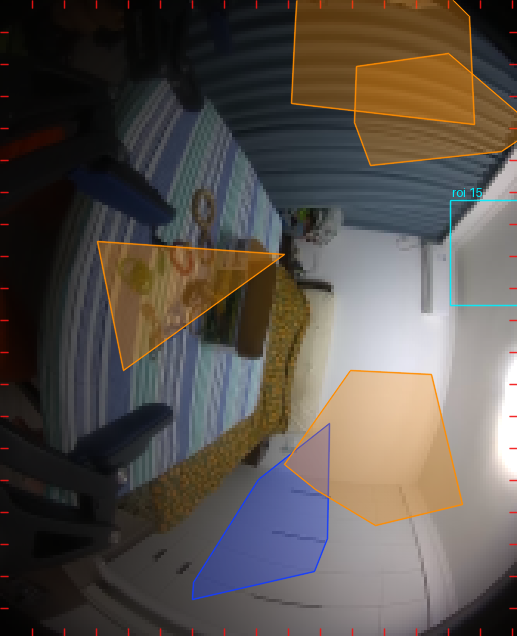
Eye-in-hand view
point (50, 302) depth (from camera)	25.6 centimetres
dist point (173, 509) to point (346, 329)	236.5 centimetres
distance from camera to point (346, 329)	254.9 centimetres
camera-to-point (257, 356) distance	69.7 centimetres
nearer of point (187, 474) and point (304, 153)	point (187, 474)
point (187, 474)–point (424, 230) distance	321.9 centimetres
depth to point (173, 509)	95.1 centimetres
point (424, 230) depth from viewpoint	215.6 centimetres
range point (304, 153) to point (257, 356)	162.8 centimetres
